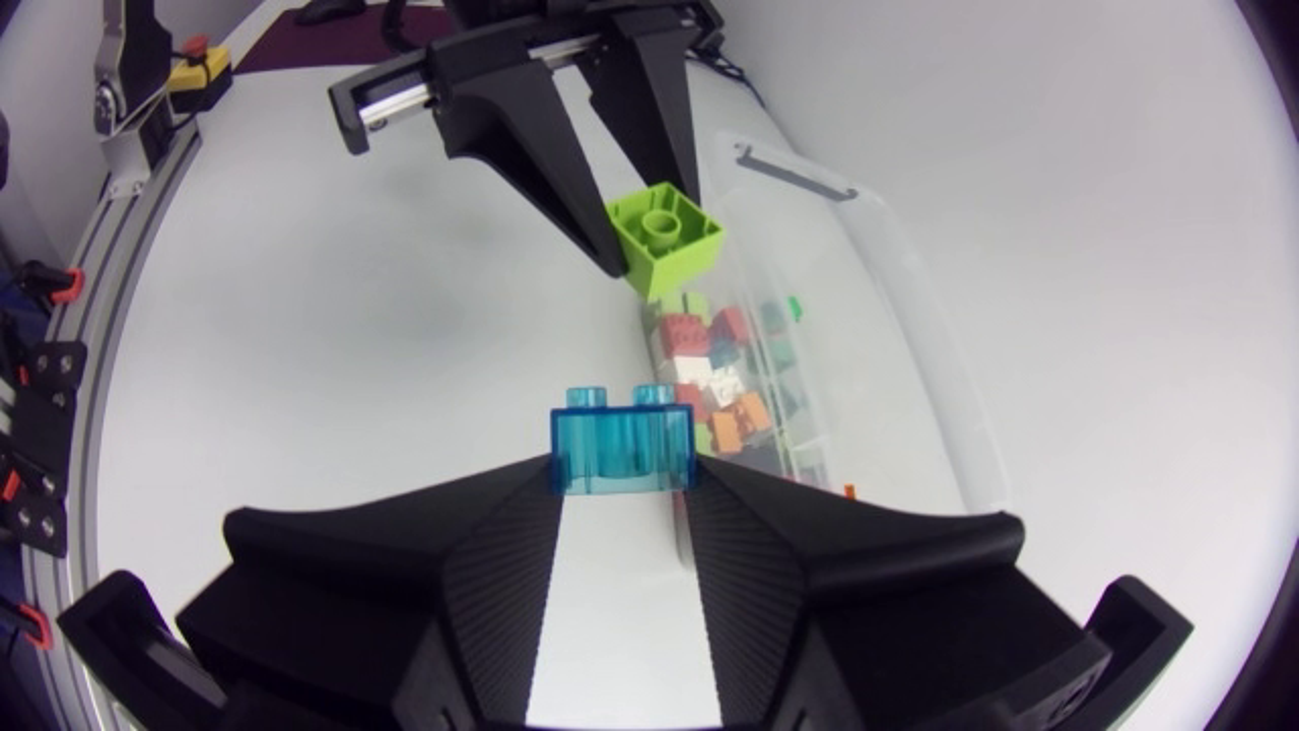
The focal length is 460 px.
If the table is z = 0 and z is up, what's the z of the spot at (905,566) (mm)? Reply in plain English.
Its height is 274mm.
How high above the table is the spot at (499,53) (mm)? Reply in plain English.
It's 240mm up.
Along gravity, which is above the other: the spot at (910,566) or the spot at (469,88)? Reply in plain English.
It's the spot at (910,566).
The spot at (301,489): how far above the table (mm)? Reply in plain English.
It's 0mm up.
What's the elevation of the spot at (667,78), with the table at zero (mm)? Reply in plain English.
It's 241mm up.
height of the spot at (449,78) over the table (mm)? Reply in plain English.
It's 234mm up.
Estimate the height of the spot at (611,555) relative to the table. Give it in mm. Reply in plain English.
Its height is 0mm.
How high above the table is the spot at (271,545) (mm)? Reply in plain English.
Its height is 249mm.
